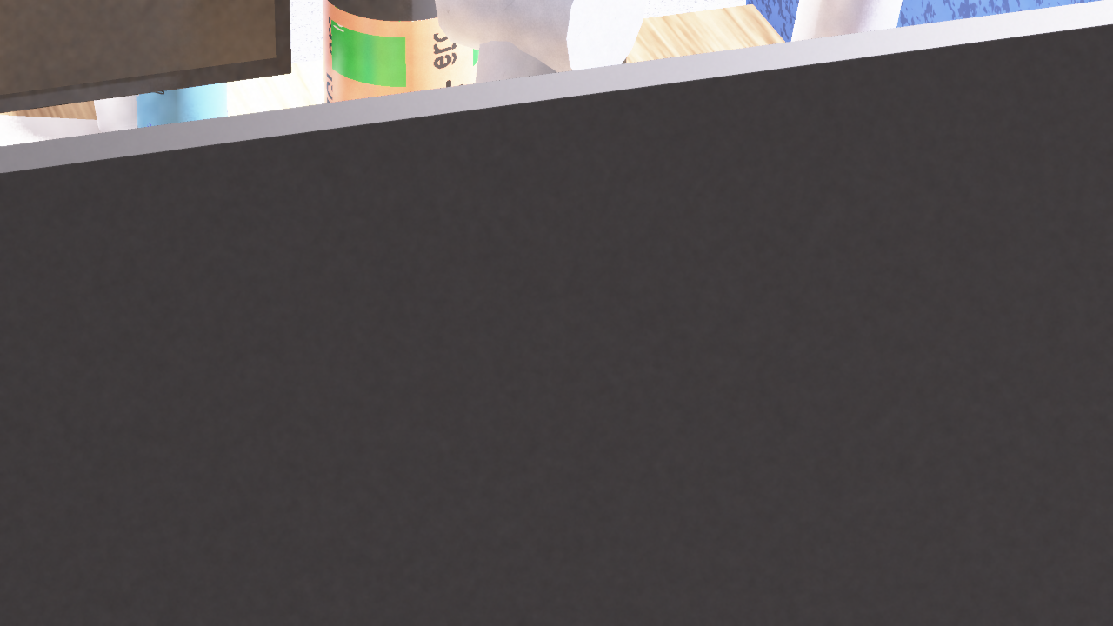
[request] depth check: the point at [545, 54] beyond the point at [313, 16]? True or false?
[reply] false
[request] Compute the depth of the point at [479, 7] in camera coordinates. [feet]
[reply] 5.6
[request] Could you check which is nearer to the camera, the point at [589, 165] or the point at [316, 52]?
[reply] point at [589, 165]
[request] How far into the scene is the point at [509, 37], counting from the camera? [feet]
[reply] 5.6
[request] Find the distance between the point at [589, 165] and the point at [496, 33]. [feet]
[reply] 1.1
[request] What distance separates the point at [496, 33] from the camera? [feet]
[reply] 5.6
